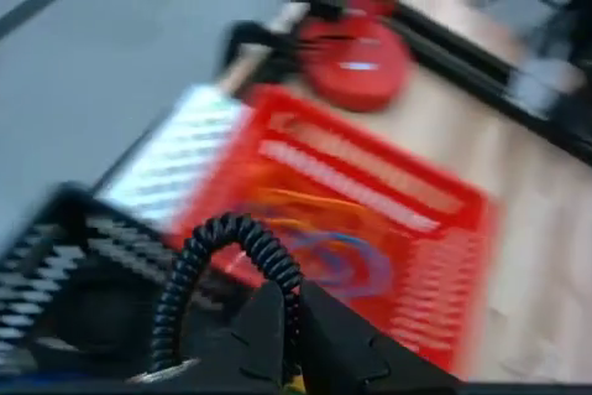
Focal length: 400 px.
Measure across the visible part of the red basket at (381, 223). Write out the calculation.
True size ~ 15.3 cm
Opposite edges: (217, 162), (482, 284)
Apparent size = sqrt((482 - 217)**2 + (284 - 162)**2) = 292 px
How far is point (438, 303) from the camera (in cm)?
21.8
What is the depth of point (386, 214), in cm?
25.8
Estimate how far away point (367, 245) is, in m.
0.244
